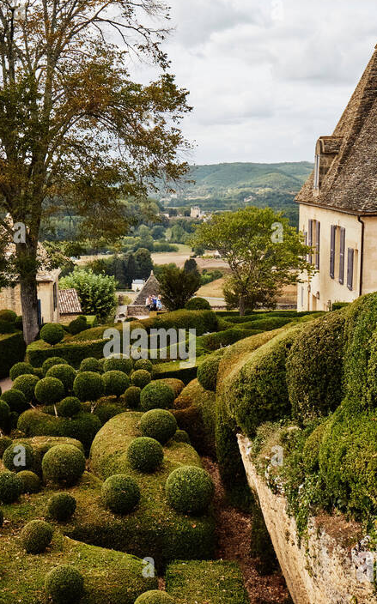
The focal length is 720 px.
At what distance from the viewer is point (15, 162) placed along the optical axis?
25.6m

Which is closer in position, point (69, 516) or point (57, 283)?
point (69, 516)

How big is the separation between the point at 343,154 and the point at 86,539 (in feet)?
87.1

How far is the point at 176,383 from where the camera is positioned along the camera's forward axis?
20288 millimetres

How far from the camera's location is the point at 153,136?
89.7ft

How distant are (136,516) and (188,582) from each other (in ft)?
6.81

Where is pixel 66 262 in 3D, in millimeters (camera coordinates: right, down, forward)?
(-5081, -1596, 30249)

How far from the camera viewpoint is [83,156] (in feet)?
88.9

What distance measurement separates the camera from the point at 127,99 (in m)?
26.6

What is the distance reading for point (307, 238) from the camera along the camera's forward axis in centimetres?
4198

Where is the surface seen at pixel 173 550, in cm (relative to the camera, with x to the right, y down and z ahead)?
(-29, 480, 1357)

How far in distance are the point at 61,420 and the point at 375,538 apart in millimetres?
11719

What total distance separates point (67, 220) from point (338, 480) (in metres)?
25.5

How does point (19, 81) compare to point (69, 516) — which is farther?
point (19, 81)

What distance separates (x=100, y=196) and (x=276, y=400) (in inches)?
616

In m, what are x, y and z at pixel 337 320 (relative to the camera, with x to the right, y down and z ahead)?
(2.27, 0.30, 11.23)

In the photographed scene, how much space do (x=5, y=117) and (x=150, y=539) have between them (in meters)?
16.4

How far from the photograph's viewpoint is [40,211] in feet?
90.3

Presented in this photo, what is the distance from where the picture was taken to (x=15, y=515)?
13854mm

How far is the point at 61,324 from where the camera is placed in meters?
27.7

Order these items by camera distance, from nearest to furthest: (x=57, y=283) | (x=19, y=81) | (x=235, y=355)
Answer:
(x=235, y=355), (x=19, y=81), (x=57, y=283)

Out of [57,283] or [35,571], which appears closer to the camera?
[35,571]

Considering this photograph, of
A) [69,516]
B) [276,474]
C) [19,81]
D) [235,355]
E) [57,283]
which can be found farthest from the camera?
[57,283]
